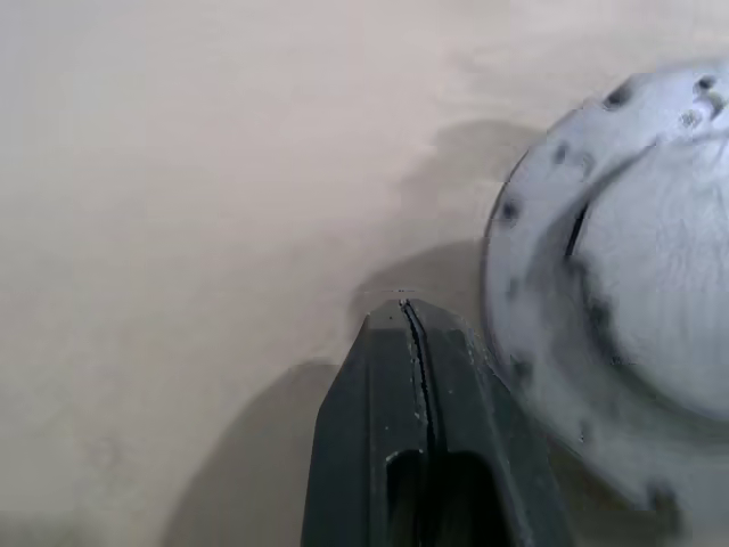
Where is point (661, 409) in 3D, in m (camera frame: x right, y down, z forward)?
(0.052, 0.024, 0.079)

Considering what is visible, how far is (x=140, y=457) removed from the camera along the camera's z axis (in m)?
0.102

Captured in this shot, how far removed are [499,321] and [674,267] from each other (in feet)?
0.121

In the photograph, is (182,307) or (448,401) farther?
(182,307)

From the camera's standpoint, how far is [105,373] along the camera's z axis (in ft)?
0.379

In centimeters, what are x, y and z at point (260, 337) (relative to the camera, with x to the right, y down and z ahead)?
(-2.8, 1.7, 12.3)

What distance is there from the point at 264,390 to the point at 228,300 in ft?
0.104

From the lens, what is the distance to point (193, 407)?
10.9 cm

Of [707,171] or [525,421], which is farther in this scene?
[707,171]

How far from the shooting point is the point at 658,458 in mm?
78

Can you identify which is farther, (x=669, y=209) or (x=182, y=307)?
(x=182, y=307)

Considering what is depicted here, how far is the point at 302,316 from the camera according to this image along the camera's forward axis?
127 millimetres

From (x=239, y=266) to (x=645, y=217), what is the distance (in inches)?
4.21

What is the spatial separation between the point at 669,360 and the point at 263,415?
0.086m

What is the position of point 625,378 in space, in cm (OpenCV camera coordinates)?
(4.9, 1.9, 8.3)

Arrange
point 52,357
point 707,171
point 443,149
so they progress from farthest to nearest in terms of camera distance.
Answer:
point 443,149 > point 52,357 > point 707,171

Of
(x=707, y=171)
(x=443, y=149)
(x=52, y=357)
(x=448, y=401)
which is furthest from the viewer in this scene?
(x=443, y=149)

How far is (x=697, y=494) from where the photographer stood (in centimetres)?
7.6

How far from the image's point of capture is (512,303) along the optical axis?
3.49 inches

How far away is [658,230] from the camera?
0.297 ft

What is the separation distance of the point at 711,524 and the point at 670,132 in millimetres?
75

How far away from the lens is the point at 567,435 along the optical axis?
0.080 meters

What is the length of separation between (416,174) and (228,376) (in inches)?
3.79
